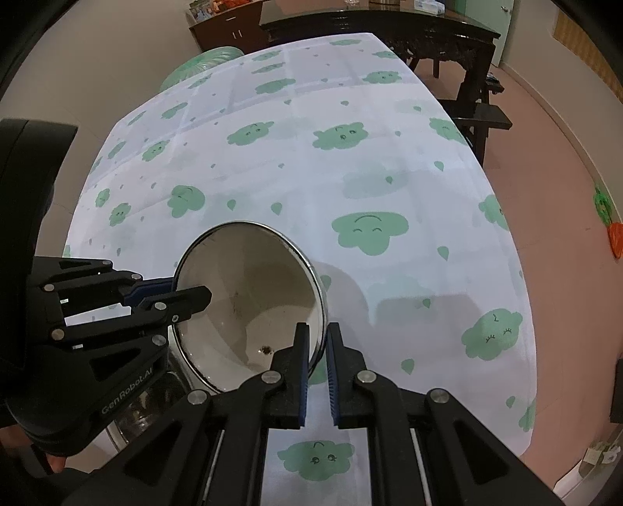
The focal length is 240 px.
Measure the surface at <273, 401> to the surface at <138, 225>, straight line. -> Around 333 mm.
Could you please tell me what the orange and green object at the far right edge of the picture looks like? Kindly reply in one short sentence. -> It looks like an orange carrot with a green top.
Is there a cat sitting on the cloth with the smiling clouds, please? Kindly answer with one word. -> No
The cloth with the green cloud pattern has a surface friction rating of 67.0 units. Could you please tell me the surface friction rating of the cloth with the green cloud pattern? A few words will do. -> 67.0 units
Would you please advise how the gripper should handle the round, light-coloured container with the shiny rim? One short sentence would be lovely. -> Grip it gently but firmly by its rim and keep it steady so that it doesn't slip.
